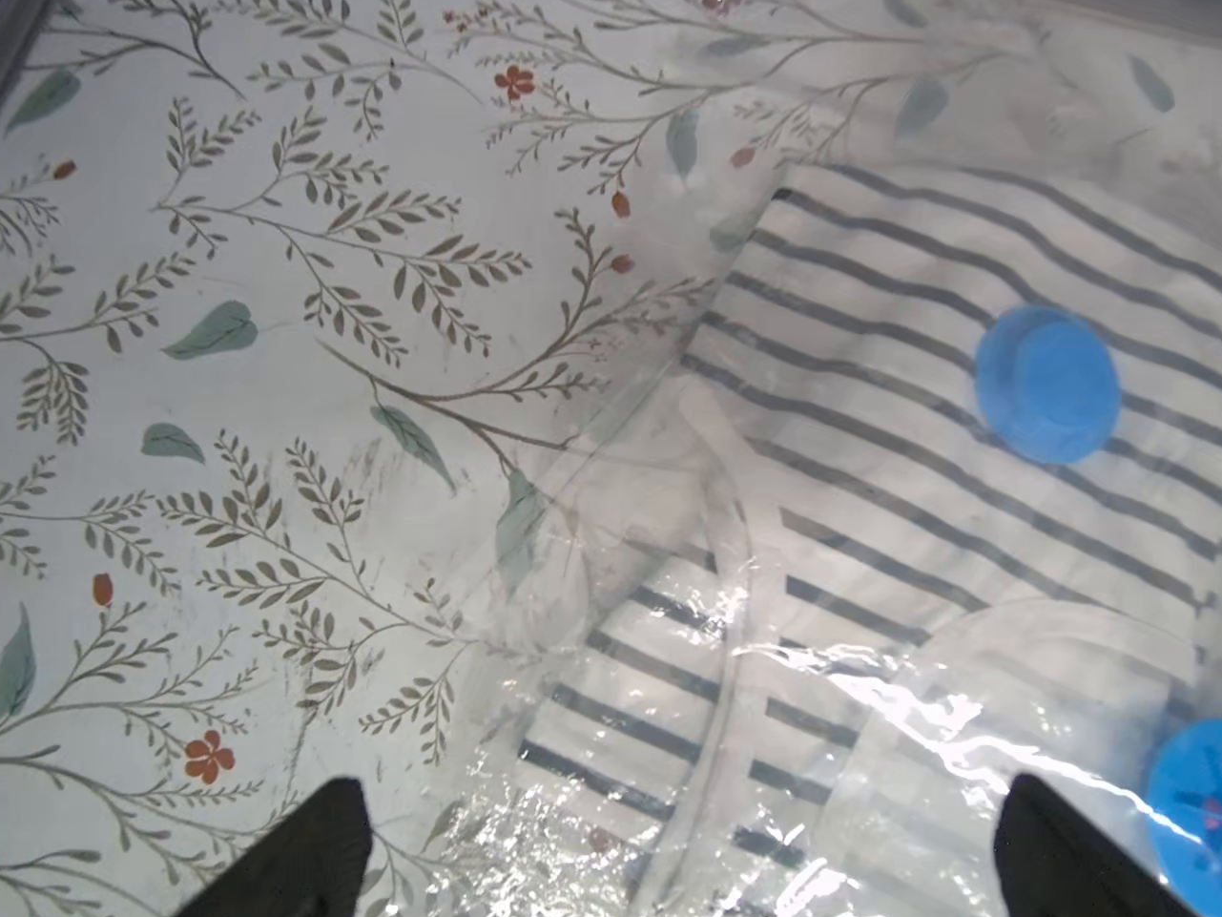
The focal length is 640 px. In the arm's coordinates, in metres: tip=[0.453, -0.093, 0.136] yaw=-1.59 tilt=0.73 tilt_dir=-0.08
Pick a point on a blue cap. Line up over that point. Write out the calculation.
Blue cap: at (1051, 397)
Spot straight below the gripper: (661, 711)
Offset right in the picture ≈ 0.135 m
Offset up in the picture ≈ 0.096 m
Picture right, in the arm's axes = (cos(yaw), sin(yaw)) = (cos(-1.59), sin(-1.59)) = (-0.019, -1.000)
Picture up, in the arm's axes = (-sin(yaw), cos(yaw)) = (1.000, -0.019)
Move = offset right × picture right + offset up × picture up = 0.135 × (-0.019, -1.000) + 0.096 × (1.000, -0.019) = (0.093, -0.137) m
New position = tip + move = (0.453, -0.093) + (0.093, -0.137) = (0.546, -0.230) m
Length of the move = √(0.093² + (-0.137)²) = 0.166 m
Lined up before the move (within 0.02 m)? 0.166 ≥ 0.02, so no
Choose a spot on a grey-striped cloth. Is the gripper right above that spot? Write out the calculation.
Grey-striped cloth: at (708, 719)
Spot straight below the gripper: (661, 711)
Offset right in the picture ≈ 0.016 m
Offset up in the picture ≈ -0.003 m
Picture right, in the arm's axes = (cos(yaw), sin(yaw)) = (cos(-1.59), sin(-1.59)) = (-0.019, -1.000)
Picture up, in the arm's axes = (-sin(yaw), cos(yaw)) = (1.000, -0.019)
Move = offset right × picture right + offset up × picture up = 0.016 × (-0.019, -1.000) + (-0.003) × (1.000, -0.019) = (-0.003, -0.016) m
New position = tip + move = (0.453, -0.093) + (-0.003, -0.016) = (0.450, -0.109) m
Length of the move = √((-0.003)² + (-0.016)²) = 0.016 m
Lined up (within 0.02 m)? 0.016 < 0.02, so yes
